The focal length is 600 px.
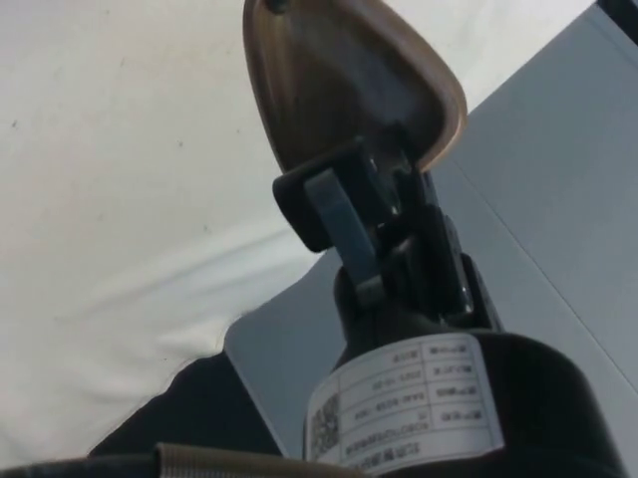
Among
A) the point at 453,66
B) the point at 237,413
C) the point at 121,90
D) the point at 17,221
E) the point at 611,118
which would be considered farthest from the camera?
the point at 237,413

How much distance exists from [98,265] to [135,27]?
0.858 ft

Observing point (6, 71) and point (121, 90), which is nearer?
point (6, 71)

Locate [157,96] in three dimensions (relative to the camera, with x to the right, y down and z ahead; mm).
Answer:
(-107, -101, 399)

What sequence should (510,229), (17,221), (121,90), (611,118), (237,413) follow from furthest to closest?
(237,413)
(510,229)
(611,118)
(17,221)
(121,90)

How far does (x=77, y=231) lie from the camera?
48.0 centimetres

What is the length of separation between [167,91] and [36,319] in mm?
286

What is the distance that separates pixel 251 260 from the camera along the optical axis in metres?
0.73

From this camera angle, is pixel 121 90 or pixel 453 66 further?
pixel 453 66

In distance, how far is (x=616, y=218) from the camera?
1.23 m

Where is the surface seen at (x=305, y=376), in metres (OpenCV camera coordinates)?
(-0.040, 0.332, 1.582)

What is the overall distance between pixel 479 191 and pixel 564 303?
297 mm

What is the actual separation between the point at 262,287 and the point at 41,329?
1.003 ft

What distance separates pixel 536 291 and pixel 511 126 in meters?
0.36

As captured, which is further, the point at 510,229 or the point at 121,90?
the point at 510,229

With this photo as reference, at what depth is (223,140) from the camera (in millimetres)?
484

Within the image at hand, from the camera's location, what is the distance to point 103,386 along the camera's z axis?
82.4cm

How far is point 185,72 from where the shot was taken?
394 mm

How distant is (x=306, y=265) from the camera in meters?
0.83

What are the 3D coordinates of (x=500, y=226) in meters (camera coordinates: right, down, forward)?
(0.394, -0.051, 1.332)

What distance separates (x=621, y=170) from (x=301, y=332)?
831mm

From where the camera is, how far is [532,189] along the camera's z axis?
1304mm

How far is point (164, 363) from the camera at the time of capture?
0.89 m
